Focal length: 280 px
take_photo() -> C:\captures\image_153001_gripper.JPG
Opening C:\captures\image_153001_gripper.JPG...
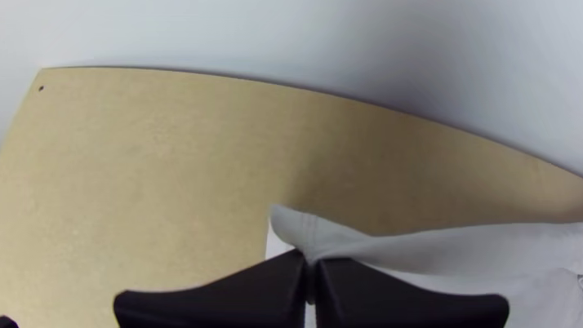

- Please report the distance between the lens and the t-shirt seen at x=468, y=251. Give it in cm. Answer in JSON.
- {"estimate_cm": 19.3}
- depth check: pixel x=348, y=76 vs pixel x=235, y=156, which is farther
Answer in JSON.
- {"estimate": "pixel x=348, y=76"}
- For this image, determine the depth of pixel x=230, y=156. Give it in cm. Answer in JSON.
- {"estimate_cm": 19.7}
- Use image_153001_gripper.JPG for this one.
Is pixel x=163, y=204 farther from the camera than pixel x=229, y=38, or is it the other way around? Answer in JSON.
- {"estimate": "pixel x=229, y=38"}
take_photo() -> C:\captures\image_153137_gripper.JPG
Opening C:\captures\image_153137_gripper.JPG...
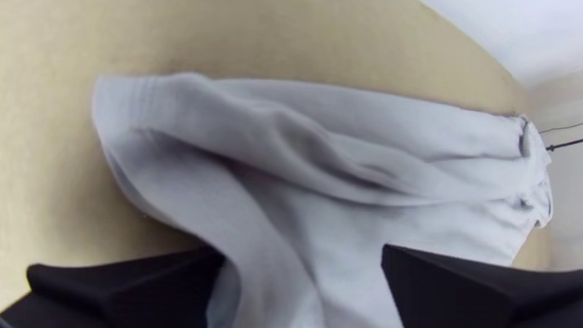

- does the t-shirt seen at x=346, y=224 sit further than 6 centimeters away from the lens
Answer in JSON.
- {"estimate": true}
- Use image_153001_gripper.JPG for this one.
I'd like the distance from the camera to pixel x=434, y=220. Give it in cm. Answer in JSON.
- {"estimate_cm": 20.5}
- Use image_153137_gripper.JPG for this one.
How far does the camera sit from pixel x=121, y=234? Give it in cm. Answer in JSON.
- {"estimate_cm": 8.7}
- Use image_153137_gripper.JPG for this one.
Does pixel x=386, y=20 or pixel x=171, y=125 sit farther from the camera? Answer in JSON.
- {"estimate": "pixel x=386, y=20"}
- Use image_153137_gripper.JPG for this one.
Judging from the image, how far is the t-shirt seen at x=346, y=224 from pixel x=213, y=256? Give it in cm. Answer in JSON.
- {"estimate_cm": 6.6}
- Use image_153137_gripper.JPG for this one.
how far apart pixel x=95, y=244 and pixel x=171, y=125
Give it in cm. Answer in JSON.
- {"estimate_cm": 5.3}
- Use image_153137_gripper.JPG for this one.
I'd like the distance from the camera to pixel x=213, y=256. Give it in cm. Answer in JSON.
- {"estimate_cm": 8.9}
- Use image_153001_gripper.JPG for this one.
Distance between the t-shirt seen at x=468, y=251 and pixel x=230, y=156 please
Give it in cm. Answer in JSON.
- {"estimate_cm": 20.5}
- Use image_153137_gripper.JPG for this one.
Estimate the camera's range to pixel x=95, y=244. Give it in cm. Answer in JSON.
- {"estimate_cm": 8.1}
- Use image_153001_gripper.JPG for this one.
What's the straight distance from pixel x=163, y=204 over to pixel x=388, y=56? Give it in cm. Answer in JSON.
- {"estimate_cm": 20.3}
